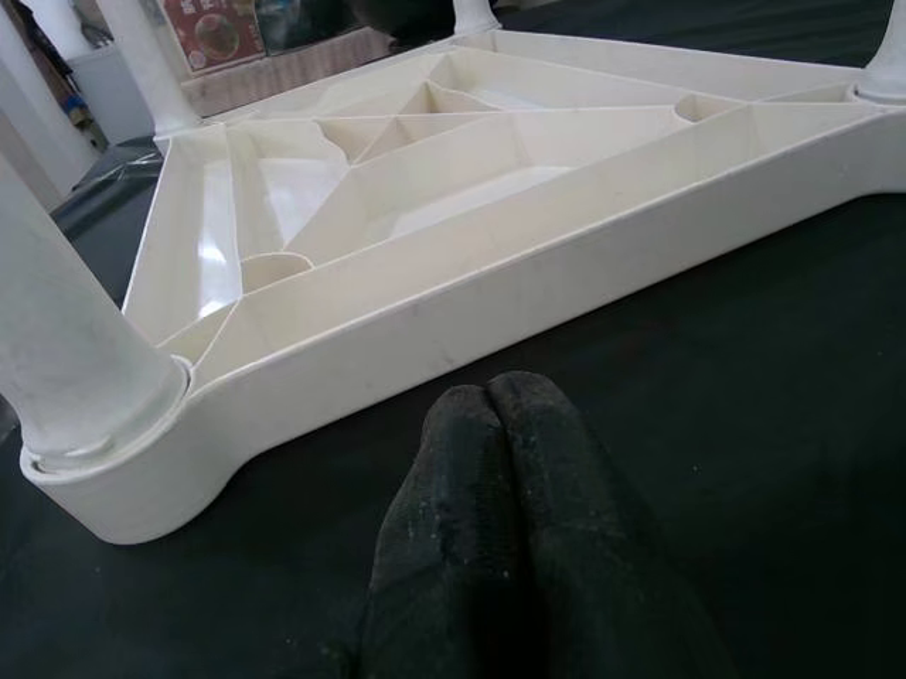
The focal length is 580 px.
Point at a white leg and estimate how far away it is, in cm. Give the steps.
Pixel: (167, 105)
Edges: (130, 70), (163, 55)
Size in the image = √((163 − 130)² + (70 − 55)²) = 36 px
Physical size ≈ 3.4 cm
Distance from the camera = focal length × physical size / size in the image = 580 × 3.4 / 36 = 54.8 cm
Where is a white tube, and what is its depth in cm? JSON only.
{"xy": [87, 385], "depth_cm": 15.5}
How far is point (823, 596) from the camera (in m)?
0.12
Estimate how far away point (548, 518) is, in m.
0.06
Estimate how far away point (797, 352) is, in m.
0.17
